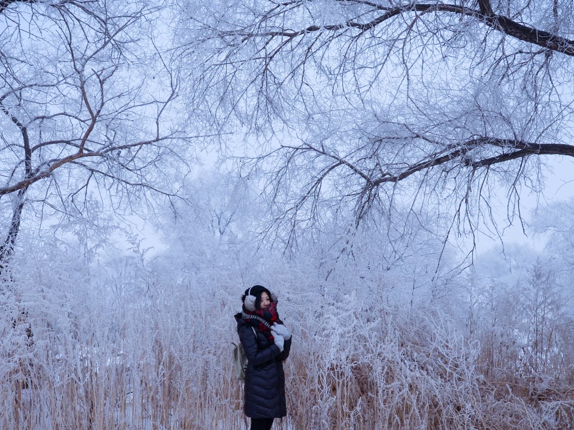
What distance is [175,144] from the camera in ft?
25.1

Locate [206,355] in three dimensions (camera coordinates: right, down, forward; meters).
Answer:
(-0.71, 1.25, 4.75)

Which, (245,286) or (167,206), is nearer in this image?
(245,286)

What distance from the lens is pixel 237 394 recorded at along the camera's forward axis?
4690mm

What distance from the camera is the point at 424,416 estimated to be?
13.3 feet

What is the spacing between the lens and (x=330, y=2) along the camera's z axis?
5492 millimetres

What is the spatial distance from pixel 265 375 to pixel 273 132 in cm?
370

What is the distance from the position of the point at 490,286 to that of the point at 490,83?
2415 millimetres

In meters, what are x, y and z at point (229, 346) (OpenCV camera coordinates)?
(-0.53, 1.22, 4.97)

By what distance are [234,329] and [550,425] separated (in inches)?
110

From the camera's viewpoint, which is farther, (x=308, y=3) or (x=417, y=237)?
(x=417, y=237)

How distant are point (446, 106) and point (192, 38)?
3.06 m

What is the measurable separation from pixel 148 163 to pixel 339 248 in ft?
10.3

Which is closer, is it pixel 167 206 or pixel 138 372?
pixel 138 372

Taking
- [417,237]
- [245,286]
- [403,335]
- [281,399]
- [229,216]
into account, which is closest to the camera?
[281,399]

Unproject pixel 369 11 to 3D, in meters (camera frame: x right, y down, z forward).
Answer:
(0.93, -2.28, 6.32)

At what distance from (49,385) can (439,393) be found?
307cm

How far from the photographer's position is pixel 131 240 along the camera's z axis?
6.77 m

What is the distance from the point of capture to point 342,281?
17.5ft

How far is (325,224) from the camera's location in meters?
6.75

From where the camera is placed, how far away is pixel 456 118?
20.6 feet

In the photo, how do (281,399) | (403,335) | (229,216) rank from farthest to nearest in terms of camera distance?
(229,216)
(403,335)
(281,399)

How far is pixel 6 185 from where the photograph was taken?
711 cm
